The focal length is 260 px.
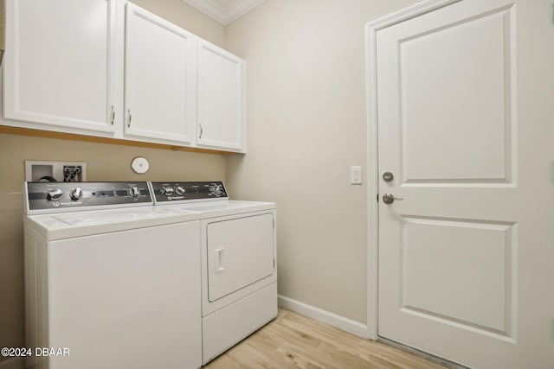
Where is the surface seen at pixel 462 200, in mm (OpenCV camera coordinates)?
(1000, 89, 1388)

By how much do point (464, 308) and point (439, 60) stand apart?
1377 millimetres

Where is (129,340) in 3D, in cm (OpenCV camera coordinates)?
(-65, 69, 114)

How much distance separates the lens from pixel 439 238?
146cm

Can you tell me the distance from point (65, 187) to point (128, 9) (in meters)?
1.15

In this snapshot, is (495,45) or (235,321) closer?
(495,45)

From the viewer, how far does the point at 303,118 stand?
2.02 m

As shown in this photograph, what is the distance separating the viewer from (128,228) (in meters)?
1.15

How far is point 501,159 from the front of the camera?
1290 millimetres

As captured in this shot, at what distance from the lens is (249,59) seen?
7.80 feet

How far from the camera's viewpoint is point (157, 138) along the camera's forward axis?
1763mm

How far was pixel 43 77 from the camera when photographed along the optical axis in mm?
1299

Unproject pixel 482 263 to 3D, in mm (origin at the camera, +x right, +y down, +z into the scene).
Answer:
(1073, 411, 1345)

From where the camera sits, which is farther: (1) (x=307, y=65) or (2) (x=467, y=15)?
(1) (x=307, y=65)

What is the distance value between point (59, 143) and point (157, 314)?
1.21 m

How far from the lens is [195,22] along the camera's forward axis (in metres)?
2.32

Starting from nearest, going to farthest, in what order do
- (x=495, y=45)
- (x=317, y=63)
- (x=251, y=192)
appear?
(x=495, y=45) < (x=317, y=63) < (x=251, y=192)

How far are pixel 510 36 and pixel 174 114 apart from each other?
6.49 feet

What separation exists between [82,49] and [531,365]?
2.80 meters

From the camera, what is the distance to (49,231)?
3.07 feet

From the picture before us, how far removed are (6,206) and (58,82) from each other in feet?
2.44

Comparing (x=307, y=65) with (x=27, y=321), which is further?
(x=307, y=65)

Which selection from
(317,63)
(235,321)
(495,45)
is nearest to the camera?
(495,45)
